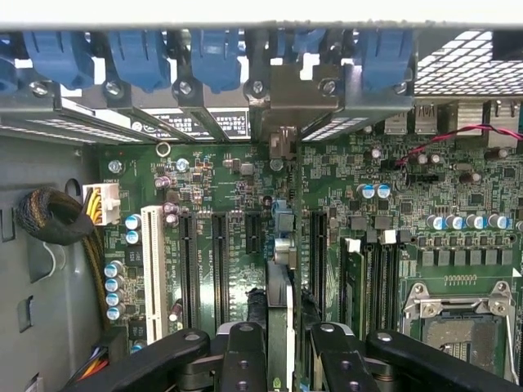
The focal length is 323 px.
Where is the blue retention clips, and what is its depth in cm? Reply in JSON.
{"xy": [213, 57], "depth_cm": 7.7}
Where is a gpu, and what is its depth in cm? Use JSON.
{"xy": [280, 313], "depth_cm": 13.2}
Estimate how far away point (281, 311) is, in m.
0.13
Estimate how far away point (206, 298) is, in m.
0.21
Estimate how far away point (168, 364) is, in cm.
8.8
